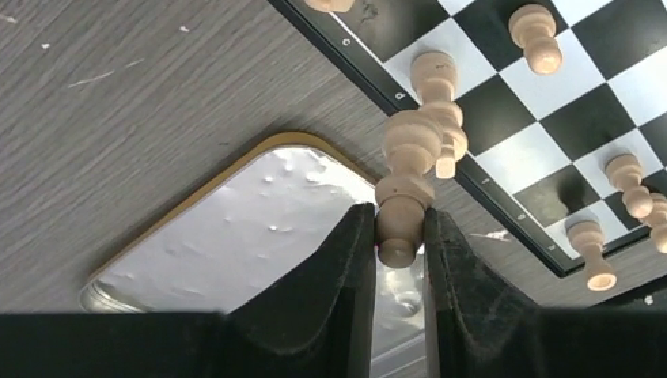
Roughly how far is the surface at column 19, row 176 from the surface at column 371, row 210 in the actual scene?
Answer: 0.221 m
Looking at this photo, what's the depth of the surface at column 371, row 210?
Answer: 0.138 m
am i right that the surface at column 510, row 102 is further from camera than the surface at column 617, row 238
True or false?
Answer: false
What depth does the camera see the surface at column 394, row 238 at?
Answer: 0.135 m
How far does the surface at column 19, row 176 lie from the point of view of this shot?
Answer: 0.296 m
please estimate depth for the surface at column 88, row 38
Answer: 0.239 m
